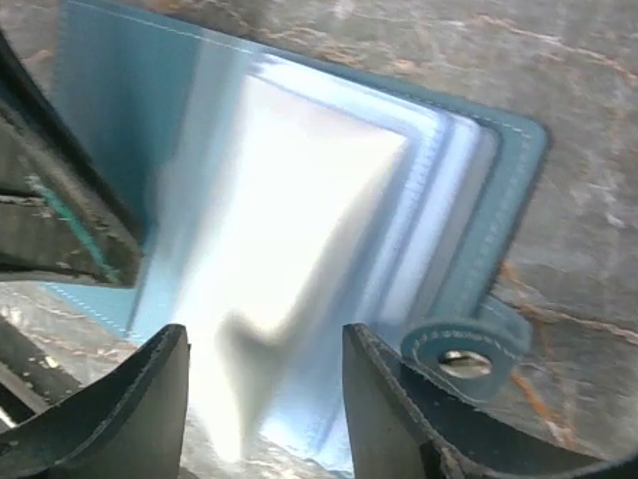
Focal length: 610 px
Q1. What distance is the surface at (158, 261) from the camera at? No need to be exact. Write numbers in words.
A1. Nineteen centimetres

Q2. If I'm looking through this camera, how far away is the surface at (468, 26)? No need to be exact. Write numbers in words.
A2. Fifteen centimetres

Q3. Estimate depth: the surface at (331, 196). No need to be exact. Write numbers in words.
A3. Sixteen centimetres

